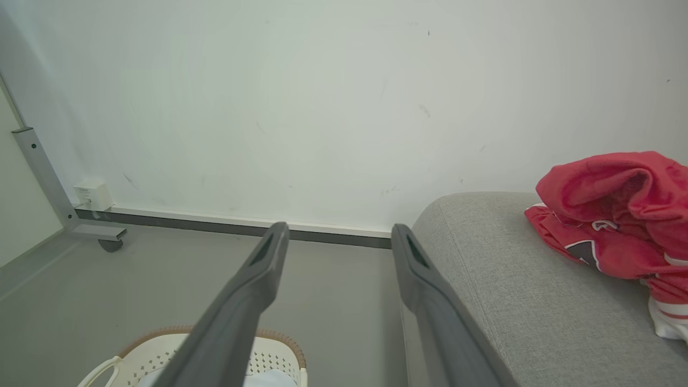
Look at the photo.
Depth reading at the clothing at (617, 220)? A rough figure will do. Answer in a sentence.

From the lens, the clothing at (617, 220) is about 25 cm away.

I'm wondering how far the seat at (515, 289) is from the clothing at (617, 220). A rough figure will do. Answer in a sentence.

The distance of the clothing at (617, 220) from the seat at (515, 289) is about 12 cm.

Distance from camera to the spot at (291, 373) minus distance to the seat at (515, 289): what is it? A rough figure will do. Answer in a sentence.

In this image, the spot at (291, 373) is behind the seat at (515, 289) by roughly 16 cm.

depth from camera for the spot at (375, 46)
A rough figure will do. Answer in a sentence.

Looking through the camera, the spot at (375, 46) is about 58 cm away.

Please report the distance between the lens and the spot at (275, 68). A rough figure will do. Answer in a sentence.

In camera coordinates, the spot at (275, 68) has a depth of 63 cm.

